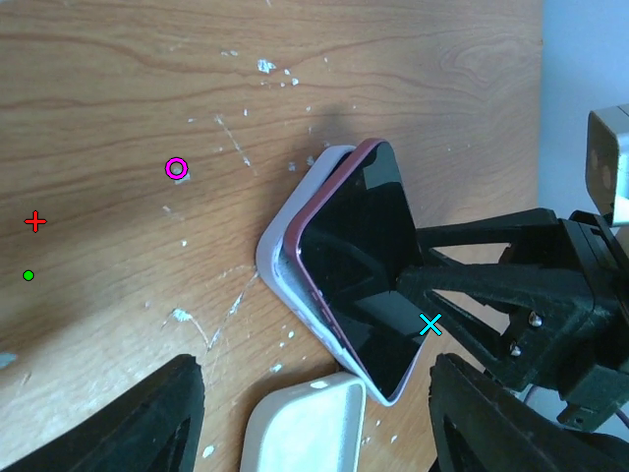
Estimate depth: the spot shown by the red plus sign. Roughly 3.7 inches from the viewpoint.
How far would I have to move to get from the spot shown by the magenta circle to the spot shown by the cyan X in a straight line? Roughly 7.4 inches in a straight line.
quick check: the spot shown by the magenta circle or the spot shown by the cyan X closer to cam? Pretty sure it's the spot shown by the magenta circle.
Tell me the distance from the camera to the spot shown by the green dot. 3.7 inches or so.
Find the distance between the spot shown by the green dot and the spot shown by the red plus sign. Approximately 0.5 inches.
